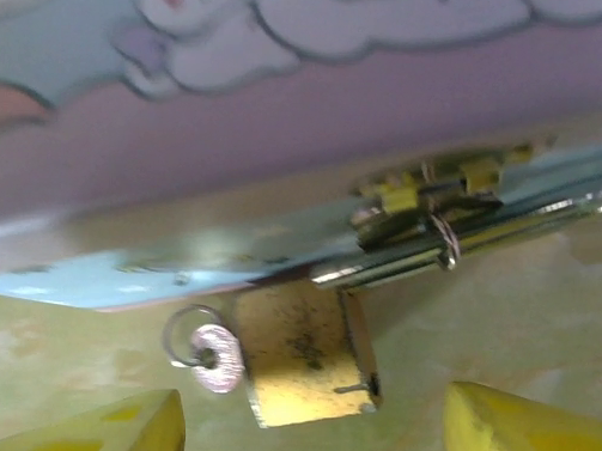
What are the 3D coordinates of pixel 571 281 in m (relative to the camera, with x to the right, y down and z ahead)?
(0.063, 0.013, 0.107)

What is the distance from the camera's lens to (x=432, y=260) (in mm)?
75

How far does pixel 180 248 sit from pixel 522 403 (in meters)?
0.063

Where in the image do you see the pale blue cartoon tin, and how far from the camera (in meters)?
(277, 117), 0.045 meters

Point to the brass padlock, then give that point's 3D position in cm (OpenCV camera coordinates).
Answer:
[306, 352], at (0.1, 2.5, 9.2)

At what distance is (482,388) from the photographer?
0.086m

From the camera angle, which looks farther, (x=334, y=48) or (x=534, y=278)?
(x=534, y=278)

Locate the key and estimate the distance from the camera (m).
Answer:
(217, 358), 0.112 m

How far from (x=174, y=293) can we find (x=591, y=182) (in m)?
0.085

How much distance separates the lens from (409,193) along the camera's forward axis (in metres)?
0.057

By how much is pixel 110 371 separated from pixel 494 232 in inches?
3.75

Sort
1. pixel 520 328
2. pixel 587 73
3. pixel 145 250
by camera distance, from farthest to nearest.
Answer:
1. pixel 520 328
2. pixel 145 250
3. pixel 587 73

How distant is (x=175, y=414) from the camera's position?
9.0 cm

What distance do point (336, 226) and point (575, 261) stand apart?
0.071 metres

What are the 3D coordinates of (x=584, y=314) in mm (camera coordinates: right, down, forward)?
(65, 20, 105)

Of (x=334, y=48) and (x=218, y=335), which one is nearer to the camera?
(x=334, y=48)

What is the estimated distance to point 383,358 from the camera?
0.108 m

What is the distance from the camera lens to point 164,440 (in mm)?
83

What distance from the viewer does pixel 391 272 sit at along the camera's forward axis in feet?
0.262

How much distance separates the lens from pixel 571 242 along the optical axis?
4.31 inches
